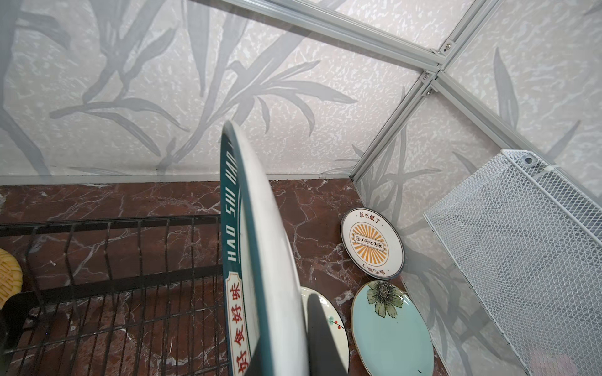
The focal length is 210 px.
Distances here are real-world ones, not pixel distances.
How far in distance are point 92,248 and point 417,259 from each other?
746 mm

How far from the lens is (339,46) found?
428mm

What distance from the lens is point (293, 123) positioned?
1.777 ft

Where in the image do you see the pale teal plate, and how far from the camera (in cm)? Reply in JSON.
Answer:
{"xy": [390, 329], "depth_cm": 47.8}

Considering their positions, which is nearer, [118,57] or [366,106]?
[118,57]

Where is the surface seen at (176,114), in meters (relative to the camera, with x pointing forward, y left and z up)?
(0.435, 0.253, 0.140)

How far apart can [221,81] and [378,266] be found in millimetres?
556

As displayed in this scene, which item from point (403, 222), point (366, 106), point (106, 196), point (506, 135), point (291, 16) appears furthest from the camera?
point (403, 222)

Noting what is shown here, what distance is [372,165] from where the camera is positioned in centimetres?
73.2

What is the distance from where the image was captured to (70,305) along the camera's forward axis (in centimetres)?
33.0

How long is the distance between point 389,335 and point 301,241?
27.5 cm

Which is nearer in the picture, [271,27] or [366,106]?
[271,27]

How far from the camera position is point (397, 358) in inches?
17.53

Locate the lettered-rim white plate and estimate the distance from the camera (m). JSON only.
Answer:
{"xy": [260, 260], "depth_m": 0.062}

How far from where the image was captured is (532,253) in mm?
380

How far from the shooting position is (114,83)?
1.185 feet

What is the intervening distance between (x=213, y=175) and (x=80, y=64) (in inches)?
11.79

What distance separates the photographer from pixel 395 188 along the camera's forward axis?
2.141 feet

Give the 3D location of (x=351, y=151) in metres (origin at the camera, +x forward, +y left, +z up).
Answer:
(0.697, -0.173, 0.111)
